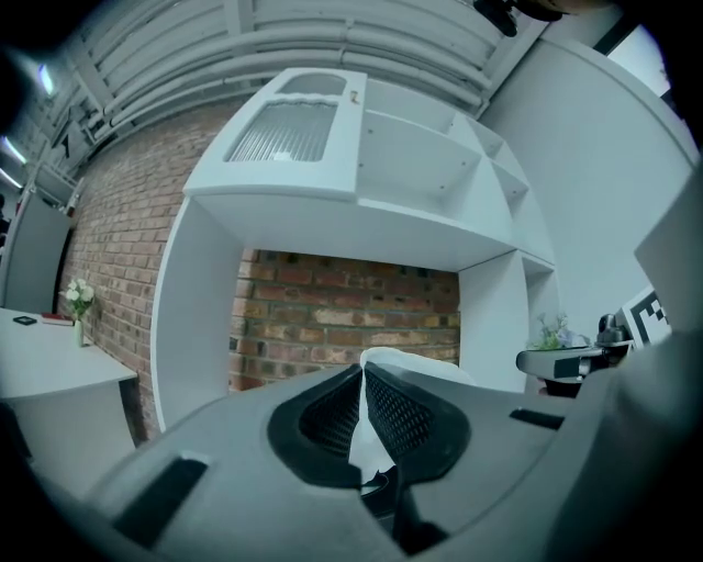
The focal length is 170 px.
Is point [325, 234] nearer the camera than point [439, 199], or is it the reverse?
point [325, 234]

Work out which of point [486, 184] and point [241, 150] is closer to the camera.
point [241, 150]

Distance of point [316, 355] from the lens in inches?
18.3

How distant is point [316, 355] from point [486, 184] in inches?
28.3

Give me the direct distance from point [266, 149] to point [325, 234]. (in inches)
7.9

